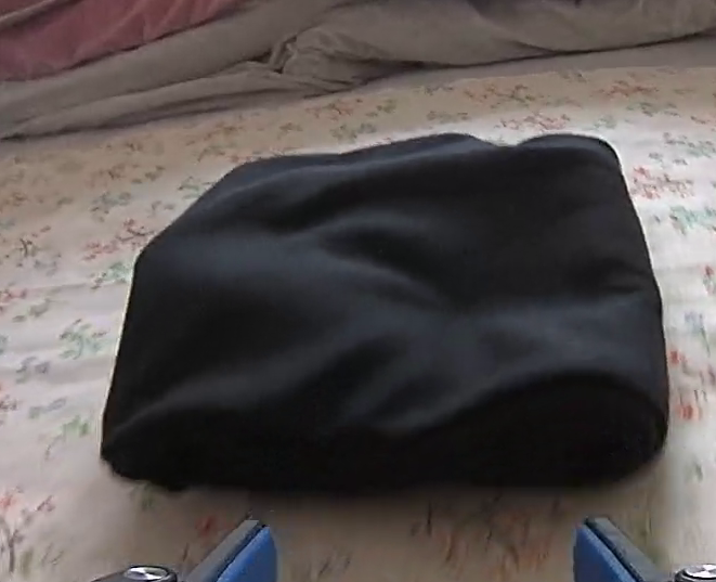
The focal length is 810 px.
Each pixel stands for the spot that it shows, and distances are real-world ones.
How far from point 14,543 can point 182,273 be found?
0.145 meters

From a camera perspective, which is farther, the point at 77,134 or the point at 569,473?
the point at 77,134

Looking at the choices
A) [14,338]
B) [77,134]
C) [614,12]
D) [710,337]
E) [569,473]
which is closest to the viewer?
[569,473]

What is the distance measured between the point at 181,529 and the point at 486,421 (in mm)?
136

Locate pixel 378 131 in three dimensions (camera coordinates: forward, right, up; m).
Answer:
(0.669, 0.016, 0.133)

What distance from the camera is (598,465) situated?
0.279 m

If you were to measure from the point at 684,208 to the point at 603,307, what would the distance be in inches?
6.01

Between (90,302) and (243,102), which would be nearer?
(90,302)

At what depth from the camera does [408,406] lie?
0.965ft

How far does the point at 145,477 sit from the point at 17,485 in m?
0.101

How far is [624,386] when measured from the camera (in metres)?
0.267

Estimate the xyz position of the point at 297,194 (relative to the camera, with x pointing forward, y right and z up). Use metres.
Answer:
(0.412, -0.031, 0.049)

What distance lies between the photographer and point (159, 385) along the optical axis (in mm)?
319

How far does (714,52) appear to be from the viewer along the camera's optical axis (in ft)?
2.294

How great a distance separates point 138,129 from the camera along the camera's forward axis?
33.59 inches

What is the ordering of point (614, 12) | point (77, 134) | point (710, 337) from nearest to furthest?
point (710, 337) < point (614, 12) < point (77, 134)

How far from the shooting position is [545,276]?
36.3 cm

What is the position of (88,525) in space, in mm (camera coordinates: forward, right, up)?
(334, -120, -101)

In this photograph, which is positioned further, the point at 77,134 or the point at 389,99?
the point at 77,134

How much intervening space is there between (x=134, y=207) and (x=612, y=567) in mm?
587

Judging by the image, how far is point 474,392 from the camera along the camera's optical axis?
28.5 centimetres

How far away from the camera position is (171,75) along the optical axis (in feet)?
2.813

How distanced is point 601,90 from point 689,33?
157 millimetres
